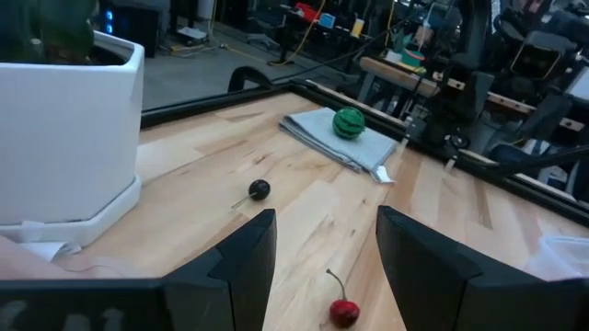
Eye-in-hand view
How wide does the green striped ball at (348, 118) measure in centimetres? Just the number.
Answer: 5.9
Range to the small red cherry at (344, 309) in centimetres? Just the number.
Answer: 23.9
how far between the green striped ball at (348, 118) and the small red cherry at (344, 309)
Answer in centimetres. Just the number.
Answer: 37.7
